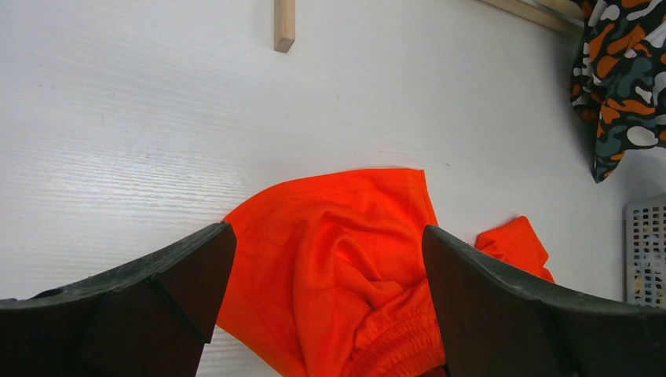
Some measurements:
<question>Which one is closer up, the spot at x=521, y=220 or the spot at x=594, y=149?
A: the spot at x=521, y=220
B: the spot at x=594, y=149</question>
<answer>A</answer>
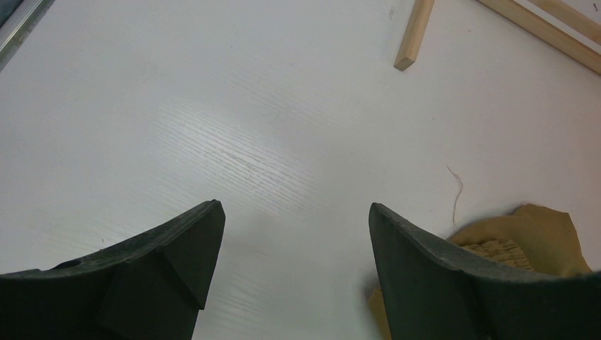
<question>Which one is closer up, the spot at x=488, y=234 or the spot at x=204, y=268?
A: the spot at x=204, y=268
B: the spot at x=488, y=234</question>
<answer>A</answer>
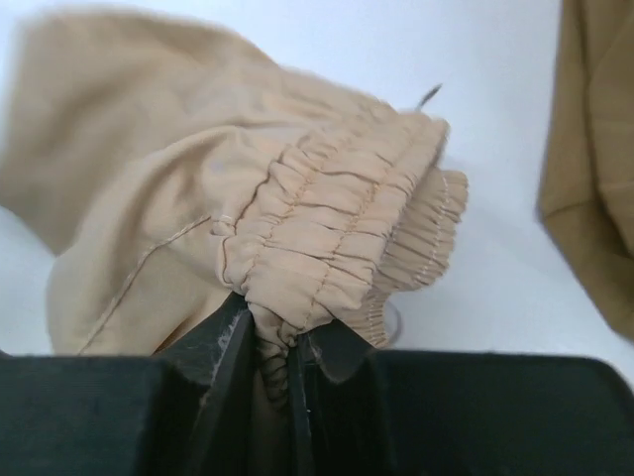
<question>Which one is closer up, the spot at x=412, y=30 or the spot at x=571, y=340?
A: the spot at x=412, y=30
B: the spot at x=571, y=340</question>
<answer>B</answer>
